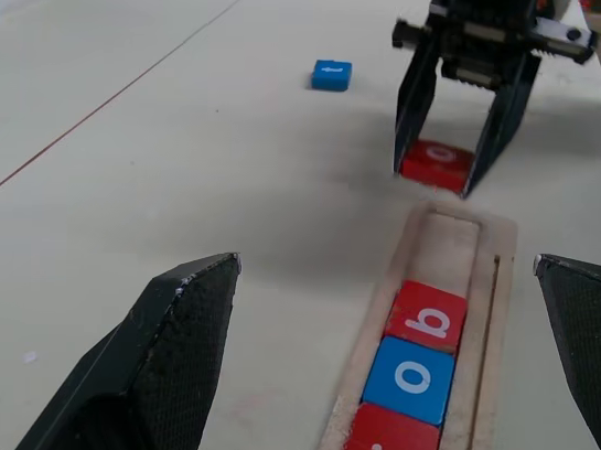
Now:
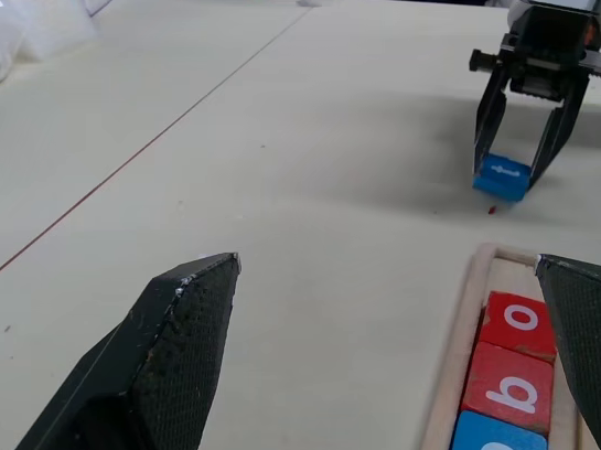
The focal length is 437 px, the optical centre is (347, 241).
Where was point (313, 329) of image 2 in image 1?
[257, 272]
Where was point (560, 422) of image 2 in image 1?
[468, 346]
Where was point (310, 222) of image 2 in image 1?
[259, 179]
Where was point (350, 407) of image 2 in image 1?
[286, 337]
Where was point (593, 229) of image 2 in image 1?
[518, 189]
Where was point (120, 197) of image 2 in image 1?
[74, 155]
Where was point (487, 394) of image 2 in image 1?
[407, 324]
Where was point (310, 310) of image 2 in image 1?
[255, 256]
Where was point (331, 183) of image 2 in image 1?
[280, 145]
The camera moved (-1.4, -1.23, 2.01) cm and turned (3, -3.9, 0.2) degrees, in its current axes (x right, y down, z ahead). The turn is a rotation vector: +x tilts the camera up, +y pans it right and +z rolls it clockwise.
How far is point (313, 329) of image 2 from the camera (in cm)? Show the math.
In image 1: (257, 272)
Lens distortion: small
Without the rotation = (257, 272) rotated by (-3, 3.9, -0.2) degrees = (287, 295)
Parallax in y = 295 - 329 = -34 px
Pixels from centre = 295 - 241 = 54 px
Depth = (focal length * move down - pixels from centre * move ahead) / parallax = (437 * (-1.23) - 54 * 2.01) / (-34) = (-537.51 - 108.54) / (-34) = -646.05 / (-34) = 19.0 cm
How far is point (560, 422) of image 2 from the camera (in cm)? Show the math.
In image 1: (468, 346)
Lens distortion: small
Without the rotation = (468, 346) rotated by (-3, 3.9, -0.2) degrees = (503, 373)
Parallax in x = 503 - 560 = -57 px
Pixels from centre = 503 - 347 = 156 px
Depth = (focal length * move right - pixels from centre * move ahead) / parallax = (437 * (-1.4) - 156 * 2.01) / (-57) = (-611.8 - 313.56) / (-57) = -925.36 / (-57) = 16.2 cm
